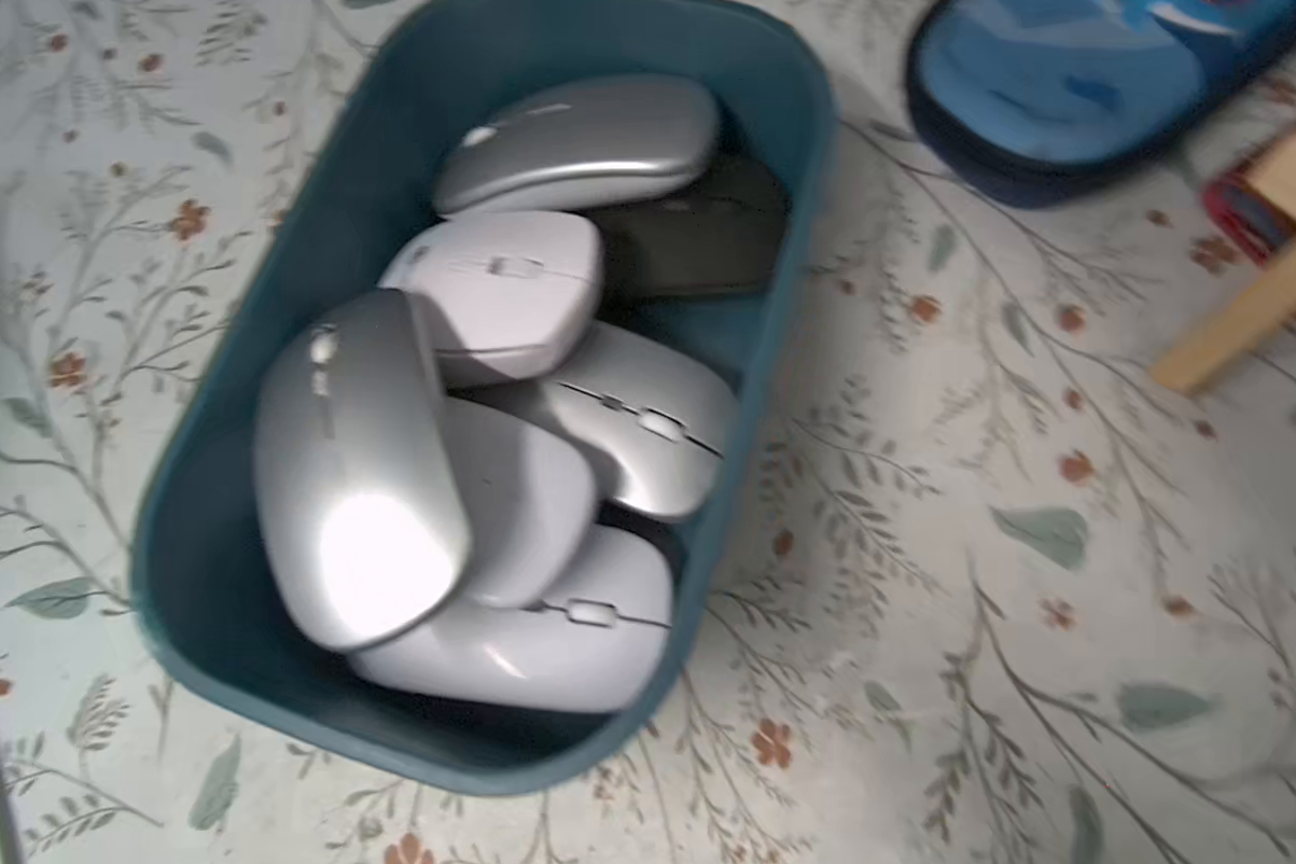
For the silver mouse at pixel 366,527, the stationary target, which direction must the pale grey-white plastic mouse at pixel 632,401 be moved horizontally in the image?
Left
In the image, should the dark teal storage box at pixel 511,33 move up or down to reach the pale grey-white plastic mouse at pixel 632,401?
Down
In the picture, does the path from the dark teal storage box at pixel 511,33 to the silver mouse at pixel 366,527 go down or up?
Down
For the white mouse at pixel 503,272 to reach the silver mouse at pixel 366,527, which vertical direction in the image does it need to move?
Down
